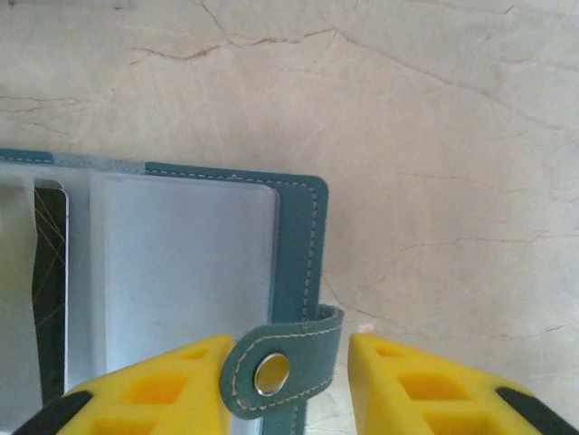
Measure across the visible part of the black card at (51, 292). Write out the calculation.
Actual size ≈ 1.2 cm
Edge pixels: (31, 292), (67, 292)
Apparent size = 67 - 31 = 36 px
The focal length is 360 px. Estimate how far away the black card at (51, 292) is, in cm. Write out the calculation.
Distance = focal length · actual size / apparent size = 360 · 1.2 / 36 = 12.0 cm
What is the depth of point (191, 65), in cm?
12.2
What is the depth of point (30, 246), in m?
0.120
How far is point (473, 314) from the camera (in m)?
0.140
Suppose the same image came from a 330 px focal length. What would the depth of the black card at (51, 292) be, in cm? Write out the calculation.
Distance = focal length · actual size / apparent size = 330 · 1.2 / 36 = 11.0 cm
